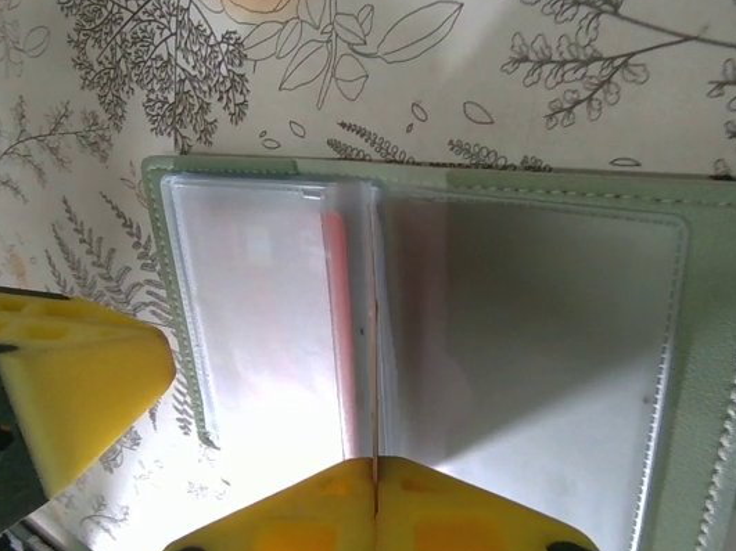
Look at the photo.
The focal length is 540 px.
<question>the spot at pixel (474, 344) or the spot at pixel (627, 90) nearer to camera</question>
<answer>the spot at pixel (627, 90)</answer>
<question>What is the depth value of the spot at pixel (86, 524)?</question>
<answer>32.8 cm</answer>
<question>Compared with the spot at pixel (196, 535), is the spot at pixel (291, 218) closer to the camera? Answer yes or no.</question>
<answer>no</answer>
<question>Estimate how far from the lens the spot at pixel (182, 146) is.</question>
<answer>16.1 cm</answer>
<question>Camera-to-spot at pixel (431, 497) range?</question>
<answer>7.5 cm</answer>
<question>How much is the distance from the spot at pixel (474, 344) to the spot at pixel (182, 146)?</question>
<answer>10.5 cm</answer>
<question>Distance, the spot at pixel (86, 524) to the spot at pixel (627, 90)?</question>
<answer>37.0 cm</answer>
